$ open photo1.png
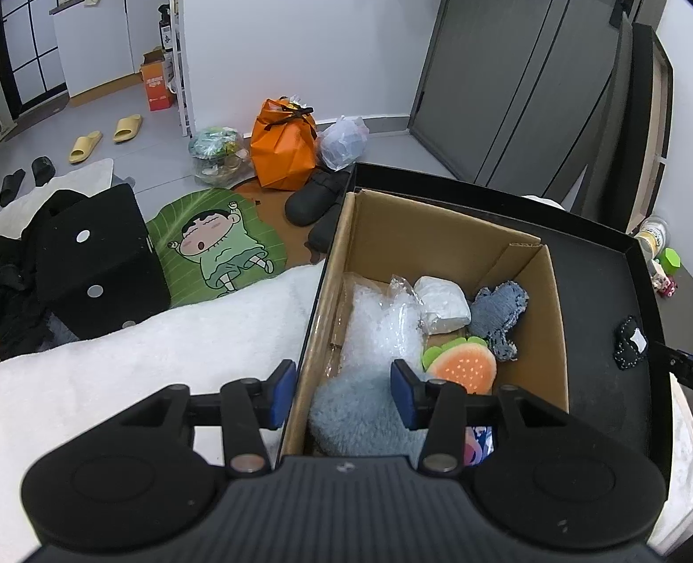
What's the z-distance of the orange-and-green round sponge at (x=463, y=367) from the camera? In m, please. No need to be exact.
0.22m.
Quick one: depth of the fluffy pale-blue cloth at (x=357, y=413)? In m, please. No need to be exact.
0.15m.
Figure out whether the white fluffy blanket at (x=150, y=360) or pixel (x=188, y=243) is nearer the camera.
The white fluffy blanket at (x=150, y=360).
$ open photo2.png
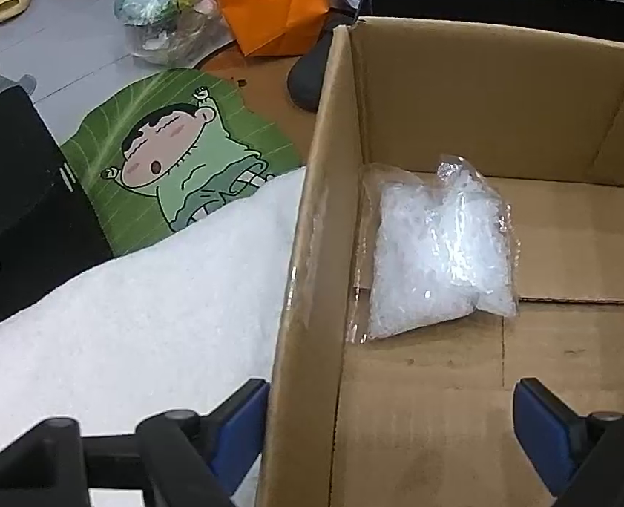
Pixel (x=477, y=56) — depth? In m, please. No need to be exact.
0.21m.
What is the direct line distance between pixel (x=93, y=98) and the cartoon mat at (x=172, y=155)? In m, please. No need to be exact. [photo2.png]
0.28m.
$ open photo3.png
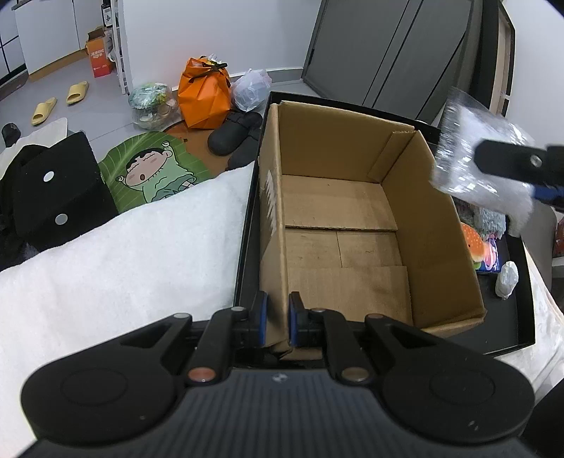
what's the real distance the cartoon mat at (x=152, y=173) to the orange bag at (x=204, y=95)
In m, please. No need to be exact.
0.35m.
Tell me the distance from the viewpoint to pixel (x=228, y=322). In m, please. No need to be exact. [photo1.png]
0.26m.
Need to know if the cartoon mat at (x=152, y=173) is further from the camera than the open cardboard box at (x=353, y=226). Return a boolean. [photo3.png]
True
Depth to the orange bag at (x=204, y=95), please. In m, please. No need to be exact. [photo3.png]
0.85m.
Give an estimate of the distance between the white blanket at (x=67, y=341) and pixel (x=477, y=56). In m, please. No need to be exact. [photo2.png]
0.24m.
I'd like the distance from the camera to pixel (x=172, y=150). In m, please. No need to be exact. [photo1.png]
1.10m.
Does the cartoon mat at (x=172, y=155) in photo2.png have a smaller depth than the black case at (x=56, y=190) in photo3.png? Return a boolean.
False
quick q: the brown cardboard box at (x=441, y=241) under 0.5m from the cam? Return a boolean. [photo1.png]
True
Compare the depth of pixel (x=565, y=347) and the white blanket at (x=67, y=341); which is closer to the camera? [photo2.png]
Pixel (x=565, y=347).
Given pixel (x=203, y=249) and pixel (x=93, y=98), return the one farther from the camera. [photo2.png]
Pixel (x=93, y=98).
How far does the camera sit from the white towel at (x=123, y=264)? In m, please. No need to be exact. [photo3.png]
0.22m.
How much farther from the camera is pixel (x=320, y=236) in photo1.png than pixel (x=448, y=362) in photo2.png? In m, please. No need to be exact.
0.67m.
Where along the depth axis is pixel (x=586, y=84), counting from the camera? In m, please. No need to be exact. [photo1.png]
0.60m.
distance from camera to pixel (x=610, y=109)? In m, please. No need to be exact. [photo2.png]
0.21m.
